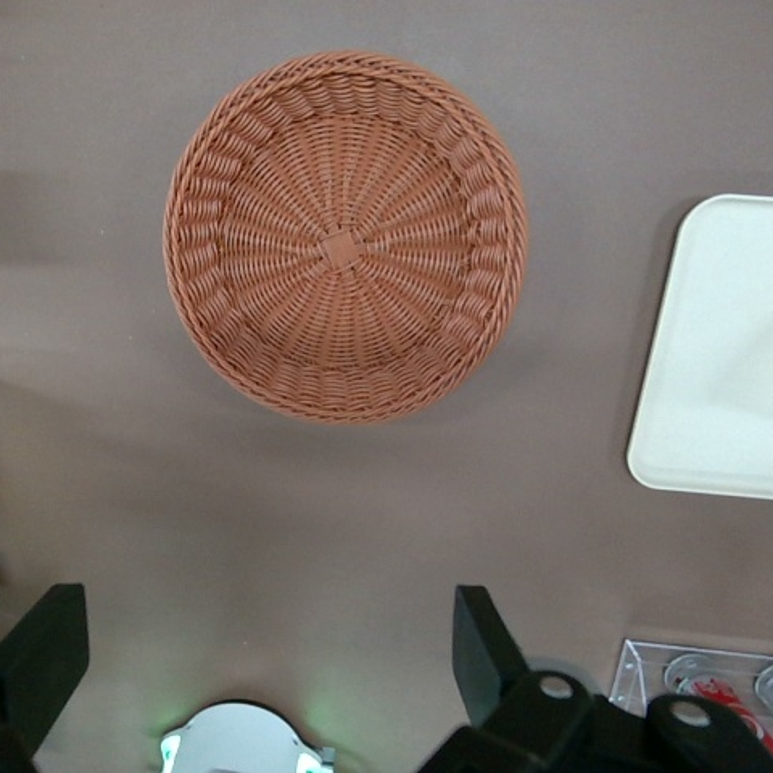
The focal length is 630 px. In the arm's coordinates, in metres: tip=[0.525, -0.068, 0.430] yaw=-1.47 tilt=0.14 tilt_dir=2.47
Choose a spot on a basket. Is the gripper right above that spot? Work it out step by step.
Basket: at (343, 224)
Spot straight below the gripper: (350, 330)
Error right in the picture ≈ -0.006 m
Error up in the picture ≈ 0.092 m
Picture right, in the arm's axes = (cos(yaw), sin(yaw)) = (cos(-1.47), sin(-1.47)) = (0.101, -0.995)
Picture up, in the arm's axes = (-sin(yaw), cos(yaw)) = (0.995, 0.101)
Move = error right · picture right + error up · picture up = -0.006 · (0.101, -0.995) + 0.092 · (0.995, 0.101) = (0.091, 0.015) m
Goal = tip + move = (0.525, -0.068) + (0.091, 0.015) = (0.616, -0.053) m
Distance to move = √(0.091² + 0.015²) = 0.092 m
Lined up (within 0.02 m)? 0.092 ≥ 0.02, so no
